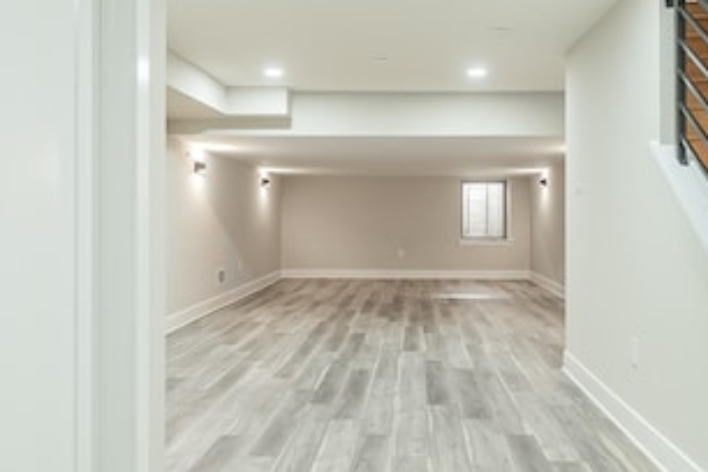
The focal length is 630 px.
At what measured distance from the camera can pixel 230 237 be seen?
9.14m

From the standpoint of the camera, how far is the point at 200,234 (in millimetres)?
7792

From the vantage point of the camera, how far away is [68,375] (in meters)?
1.73

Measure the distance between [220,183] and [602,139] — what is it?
6068 millimetres

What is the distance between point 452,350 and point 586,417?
81.5 inches

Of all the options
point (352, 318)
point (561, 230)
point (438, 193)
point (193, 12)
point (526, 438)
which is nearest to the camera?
point (526, 438)

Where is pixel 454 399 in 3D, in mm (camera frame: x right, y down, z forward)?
(669, 1049, 4063)

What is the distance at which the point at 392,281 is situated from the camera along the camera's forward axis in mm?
11846

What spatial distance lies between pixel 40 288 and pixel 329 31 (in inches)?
121

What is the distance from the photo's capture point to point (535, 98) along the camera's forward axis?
6190 millimetres

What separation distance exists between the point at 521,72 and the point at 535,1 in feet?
6.02

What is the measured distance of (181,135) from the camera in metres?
6.55

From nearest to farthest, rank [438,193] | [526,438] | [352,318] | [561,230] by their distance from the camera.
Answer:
[526,438] < [352,318] < [561,230] < [438,193]

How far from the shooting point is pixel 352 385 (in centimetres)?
447

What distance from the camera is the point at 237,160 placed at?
9.33 metres

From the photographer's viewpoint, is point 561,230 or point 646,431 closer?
point 646,431

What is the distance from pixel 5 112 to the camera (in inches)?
57.2

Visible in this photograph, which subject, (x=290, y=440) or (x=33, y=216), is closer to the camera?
(x=33, y=216)

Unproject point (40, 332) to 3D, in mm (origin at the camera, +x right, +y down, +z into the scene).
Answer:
(-751, 229, 1602)

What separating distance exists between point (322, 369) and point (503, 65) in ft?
9.36

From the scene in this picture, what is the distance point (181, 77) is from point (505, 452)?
3.69 meters

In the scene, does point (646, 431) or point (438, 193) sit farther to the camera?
point (438, 193)

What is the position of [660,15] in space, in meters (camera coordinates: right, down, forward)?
(1.48, -1.06, 2.85)
